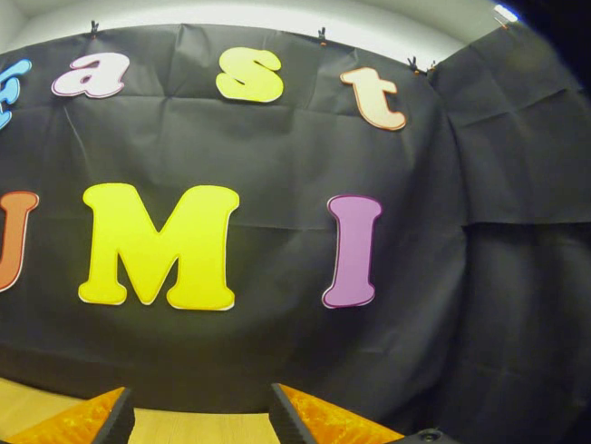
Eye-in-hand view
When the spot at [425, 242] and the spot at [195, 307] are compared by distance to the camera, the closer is the spot at [195, 307].
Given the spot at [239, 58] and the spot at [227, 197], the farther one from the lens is the spot at [239, 58].
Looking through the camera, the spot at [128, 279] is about 54.9 centimetres away.
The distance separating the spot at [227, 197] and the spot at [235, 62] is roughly 53.6 centimetres.
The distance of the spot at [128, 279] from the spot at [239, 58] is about 81.9 centimetres.
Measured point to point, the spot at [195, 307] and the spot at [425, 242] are 64.3 centimetres apart.
